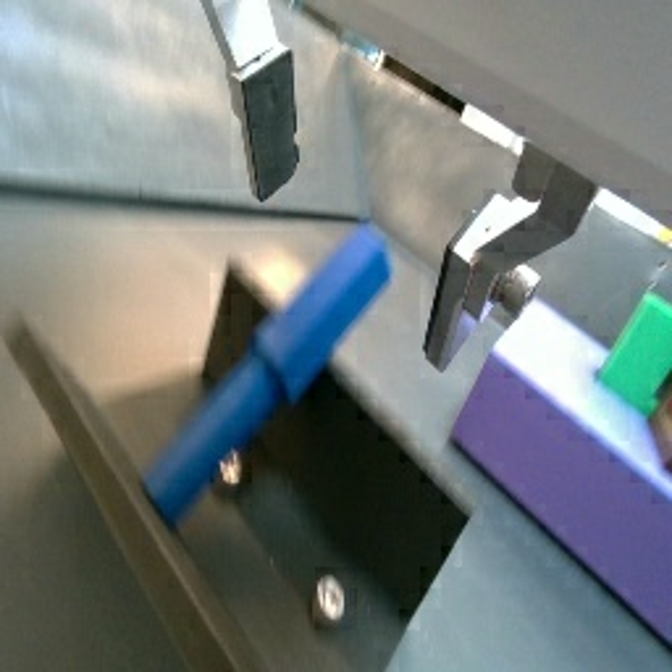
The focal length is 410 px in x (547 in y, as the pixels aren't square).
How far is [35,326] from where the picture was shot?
17.3 cm

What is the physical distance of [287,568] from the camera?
0.137m

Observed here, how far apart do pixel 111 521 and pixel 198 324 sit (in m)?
0.143

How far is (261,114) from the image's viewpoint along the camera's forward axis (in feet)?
0.504

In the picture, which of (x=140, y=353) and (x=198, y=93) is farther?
(x=198, y=93)

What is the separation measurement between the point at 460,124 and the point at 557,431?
0.398m

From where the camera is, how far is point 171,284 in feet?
0.798

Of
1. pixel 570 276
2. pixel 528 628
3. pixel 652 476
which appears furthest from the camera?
pixel 570 276

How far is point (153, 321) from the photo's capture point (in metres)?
0.211

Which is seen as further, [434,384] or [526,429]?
[434,384]

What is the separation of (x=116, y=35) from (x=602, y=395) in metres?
0.395

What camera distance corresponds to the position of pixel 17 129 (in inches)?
9.29

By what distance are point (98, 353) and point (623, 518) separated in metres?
0.266

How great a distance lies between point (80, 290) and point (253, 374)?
12.7 cm

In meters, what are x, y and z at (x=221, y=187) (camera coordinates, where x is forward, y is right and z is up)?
(0.361, -0.094, 0.098)

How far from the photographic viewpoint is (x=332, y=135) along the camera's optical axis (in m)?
0.537

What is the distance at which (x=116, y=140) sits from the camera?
11.23 inches

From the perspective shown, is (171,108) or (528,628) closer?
(528,628)

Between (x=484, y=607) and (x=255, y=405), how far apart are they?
0.405 ft

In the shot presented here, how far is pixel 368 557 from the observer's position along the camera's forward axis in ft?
0.490

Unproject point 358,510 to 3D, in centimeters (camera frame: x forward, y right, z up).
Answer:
(15.0, 1.1, -4.8)

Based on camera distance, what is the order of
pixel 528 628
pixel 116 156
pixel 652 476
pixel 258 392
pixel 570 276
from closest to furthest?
pixel 258 392
pixel 528 628
pixel 652 476
pixel 116 156
pixel 570 276

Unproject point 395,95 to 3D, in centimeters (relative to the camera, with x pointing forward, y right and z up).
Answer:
(57.1, 9.3, 25.2)
